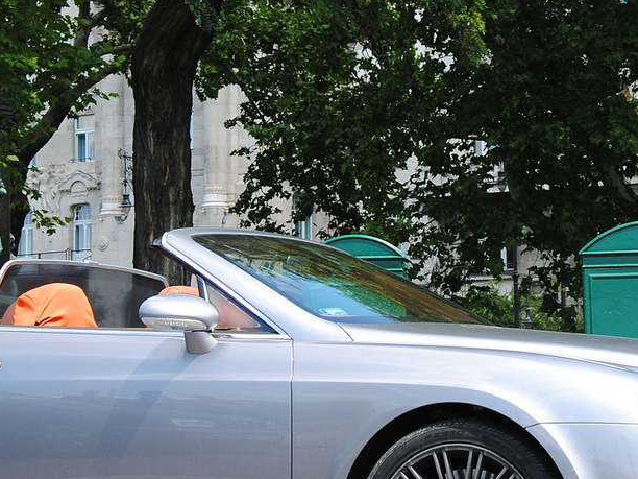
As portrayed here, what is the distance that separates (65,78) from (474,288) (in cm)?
944

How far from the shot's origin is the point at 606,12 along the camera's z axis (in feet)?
83.2

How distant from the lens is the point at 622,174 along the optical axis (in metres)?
26.2

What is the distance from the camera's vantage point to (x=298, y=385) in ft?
19.4

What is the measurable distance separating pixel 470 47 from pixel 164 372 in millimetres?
11573

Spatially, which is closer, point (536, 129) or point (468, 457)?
point (468, 457)

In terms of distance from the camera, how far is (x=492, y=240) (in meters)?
26.2

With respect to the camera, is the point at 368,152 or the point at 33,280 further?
the point at 368,152

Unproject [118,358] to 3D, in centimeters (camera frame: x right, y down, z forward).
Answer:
(-75, 45, 628)

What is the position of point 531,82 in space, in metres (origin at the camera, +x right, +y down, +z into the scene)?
(3.28, -2.41, 25.31)

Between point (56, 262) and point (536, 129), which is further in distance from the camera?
point (536, 129)

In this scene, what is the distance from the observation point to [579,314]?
27741mm

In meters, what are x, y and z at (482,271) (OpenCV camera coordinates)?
(2.68, 0.53, 27.08)

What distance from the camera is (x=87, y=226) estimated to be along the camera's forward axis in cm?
6751

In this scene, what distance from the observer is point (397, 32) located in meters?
20.1

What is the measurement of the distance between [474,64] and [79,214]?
52068mm

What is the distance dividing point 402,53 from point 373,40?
5269 mm

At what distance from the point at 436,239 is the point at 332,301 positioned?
2073 cm

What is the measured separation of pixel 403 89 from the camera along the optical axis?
89.1 ft

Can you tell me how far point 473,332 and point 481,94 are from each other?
20.0 meters

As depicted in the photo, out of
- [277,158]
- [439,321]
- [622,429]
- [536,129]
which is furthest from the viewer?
[277,158]

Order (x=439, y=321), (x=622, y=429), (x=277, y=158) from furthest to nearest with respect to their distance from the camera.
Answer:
1. (x=277, y=158)
2. (x=439, y=321)
3. (x=622, y=429)

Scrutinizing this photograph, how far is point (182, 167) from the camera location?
1529 centimetres
